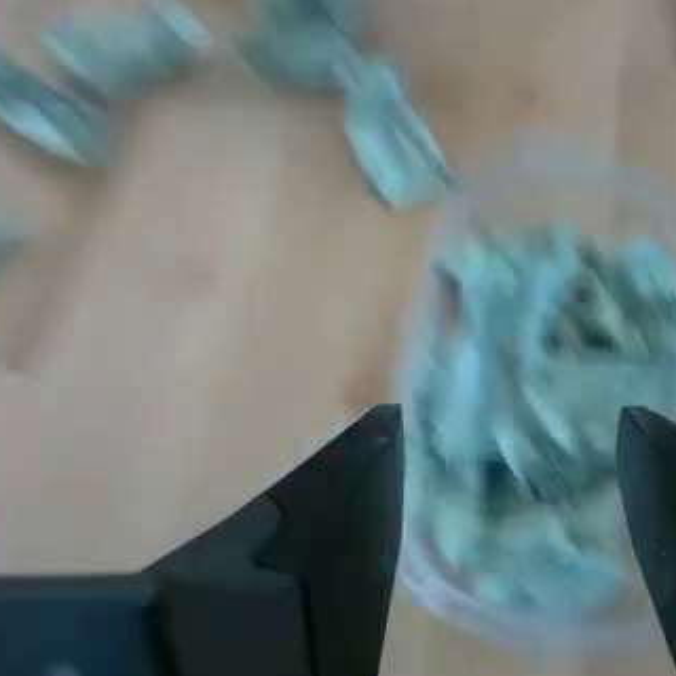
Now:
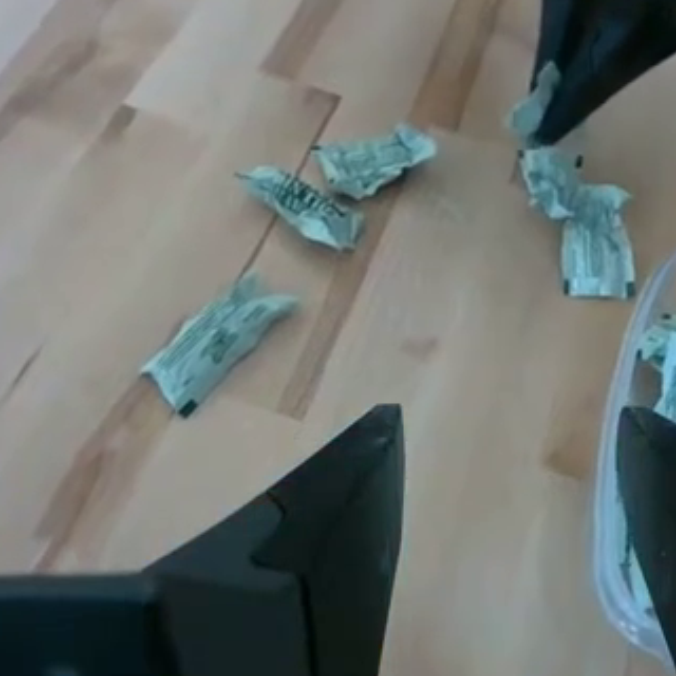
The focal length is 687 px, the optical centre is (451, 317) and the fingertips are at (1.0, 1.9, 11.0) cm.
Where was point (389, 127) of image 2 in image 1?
out of view
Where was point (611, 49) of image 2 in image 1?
out of view
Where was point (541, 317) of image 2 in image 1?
[339, 230]
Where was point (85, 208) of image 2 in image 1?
out of view
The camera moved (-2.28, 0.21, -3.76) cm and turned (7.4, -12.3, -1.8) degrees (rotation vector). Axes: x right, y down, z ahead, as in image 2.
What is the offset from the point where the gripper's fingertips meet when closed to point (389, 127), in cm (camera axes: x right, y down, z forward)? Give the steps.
In image 1: out of view, so can't triangulate
Depth: about 31.9 cm
Right of the camera = (x - centre x) * depth / focal length = (389 - 451) * 31.9 / 687 = -2.9 cm
Down from the camera = (y - centre y) * depth / focal length = (127 - 317) * 31.9 / 687 = -8.8 cm
Offset = (right, down, depth) - fingertips = (-2.9, -8.8, 31.9) - (1.0, 1.9, 11.0) = (-3.9, -10.7, 20.9) cm
Between the fingers? no
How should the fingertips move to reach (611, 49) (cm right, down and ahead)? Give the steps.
In image 1: out of view, so can't triangulate
Depth: about 26.7 cm
Right of the camera = (x - centre x) * depth / focal length = (611 - 451) * 26.7 / 687 = 6.2 cm
Down from the camera = (y - centre y) * depth / focal length = (49 - 317) * 26.7 / 687 = -10.4 cm
Offset = (right, down, depth) - fingertips = (6.2, -10.4, 26.7) - (1.0, 1.9, 11.0) = (5.2, -12.3, 15.7) cm
Between the fingers? no
